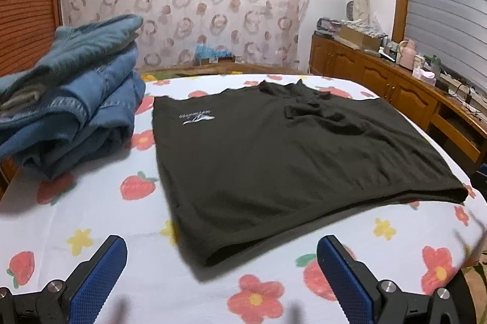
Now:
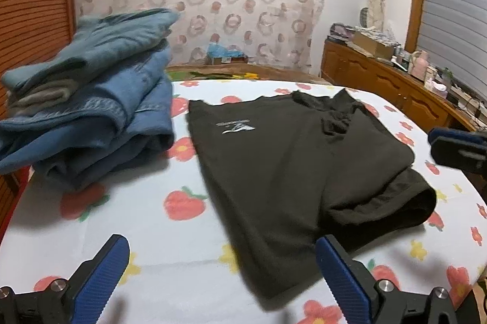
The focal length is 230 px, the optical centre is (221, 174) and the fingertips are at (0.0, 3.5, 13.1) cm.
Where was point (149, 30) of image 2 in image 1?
[113, 36]
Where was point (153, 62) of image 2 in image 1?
[117, 64]
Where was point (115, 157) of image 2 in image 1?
[81, 148]
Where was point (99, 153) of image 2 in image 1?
[66, 145]
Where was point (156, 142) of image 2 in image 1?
[117, 134]
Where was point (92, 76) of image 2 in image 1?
[59, 80]
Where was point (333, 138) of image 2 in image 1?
[293, 121]
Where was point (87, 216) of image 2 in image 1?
[57, 200]
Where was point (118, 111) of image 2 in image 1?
[78, 108]
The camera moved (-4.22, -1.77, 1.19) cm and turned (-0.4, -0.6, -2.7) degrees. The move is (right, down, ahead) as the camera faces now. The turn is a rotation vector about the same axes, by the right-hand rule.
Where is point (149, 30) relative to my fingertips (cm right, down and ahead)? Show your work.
Match in image 1: (113, 36)
Lens distortion: too large to triangulate
Depth by eye ≈ 20.4 cm
Right of the camera ≈ -7.7 cm
Down from the camera ≈ -15.6 cm
Offset = (right, down, depth) - fingertips = (-7.7, -15.6, 20.4) - (0.0, 3.5, 13.1) = (-7.7, -19.1, 7.3) cm
Between the fingers? no
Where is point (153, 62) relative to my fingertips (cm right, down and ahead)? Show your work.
Match in image 1: (117, 64)
Lens distortion: too large to triangulate
Depth by eye ≈ 21.9 cm
Right of the camera ≈ -7.4 cm
Down from the camera ≈ -12.2 cm
Offset = (right, down, depth) - fingertips = (-7.4, -12.2, 21.9) - (0.0, 3.5, 13.1) = (-7.4, -15.7, 8.8) cm
Between the fingers? no
